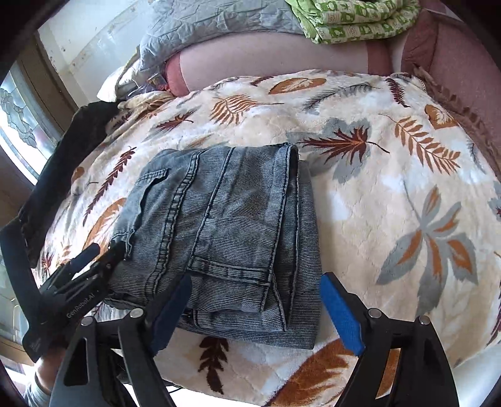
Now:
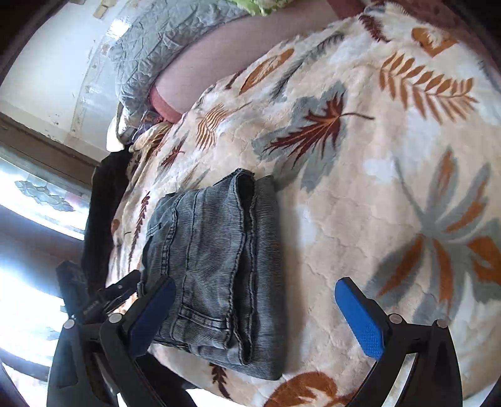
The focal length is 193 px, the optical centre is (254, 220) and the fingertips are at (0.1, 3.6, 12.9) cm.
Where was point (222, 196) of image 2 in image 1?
[265, 158]
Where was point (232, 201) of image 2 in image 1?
[280, 165]
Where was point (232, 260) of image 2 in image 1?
[273, 217]
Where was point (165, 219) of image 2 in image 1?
[177, 166]
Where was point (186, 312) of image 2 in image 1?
[200, 265]
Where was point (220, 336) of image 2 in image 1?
[255, 293]
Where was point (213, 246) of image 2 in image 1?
[248, 199]
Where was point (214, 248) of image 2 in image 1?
[250, 201]
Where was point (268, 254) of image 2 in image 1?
[312, 219]
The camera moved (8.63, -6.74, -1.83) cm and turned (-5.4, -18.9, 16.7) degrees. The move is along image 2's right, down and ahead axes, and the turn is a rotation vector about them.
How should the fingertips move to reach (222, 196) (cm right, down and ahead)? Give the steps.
Match in image 1: (265, 158)
Lens distortion: small
Corrected for the turn = (265, 158) rotated by (5.4, 18.9, -16.7) degrees = (310, 122)
Parallax in x = 310 − 222 = 88 px
Pixels from centre = 310 − 254 = 56 px
Depth = (focal length × move right − pixels from centre × move ahead) ÷ parallax = (193 × 8.63 − 56 × (-1.83)) ÷ 88 = (1665.59 − (-102.48)) ÷ 88 = 1768.07 ÷ 88 = 20.1 cm
Right of the camera = (x − centre x) × depth ÷ focal length = (222 − 254) × 20.1 ÷ 193 = -3.3 cm
Down from the camera = (y − centre y) × depth ÷ focal length = (196 − 220) × 20.1 ÷ 193 = -2.5 cm
Offset = (right, down, depth) − fingertips = (-3.3, -2.5, 20.1) − (0.1, 3.6, 12.9) = (-3.4, -6.1, 7.2) cm
Between the fingers? no
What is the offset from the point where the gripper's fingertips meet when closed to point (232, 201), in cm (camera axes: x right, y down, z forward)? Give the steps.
Match in image 1: (280, 165)
Lens distortion: small
Corrected for the turn = (280, 165) rotated by (5.4, 18.9, -16.7) degrees = (329, 123)
Parallax in x = 329 − 232 = 97 px
Pixels from centre = 329 − 254 = 75 px
Depth = (focal length × move right − pixels from centre × move ahead) ÷ parallax = (193 × 8.63 − 75 × (-1.83)) ÷ 97 = (1665.59 − (-137.25)) ÷ 97 = 1802.84 ÷ 97 = 18.6 cm
Right of the camera = (x − centre x) × depth ÷ focal length = (232 − 254) × 18.6 ÷ 193 = -2.1 cm
Down from the camera = (y − centre y) × depth ÷ focal length = (201 − 220) × 18.6 ÷ 193 = -1.8 cm
Offset = (right, down, depth) − fingertips = (-2.1, -1.8, 18.6) − (0.1, 3.6, 12.9) = (-2.2, -5.4, 5.7) cm
Between the fingers? no
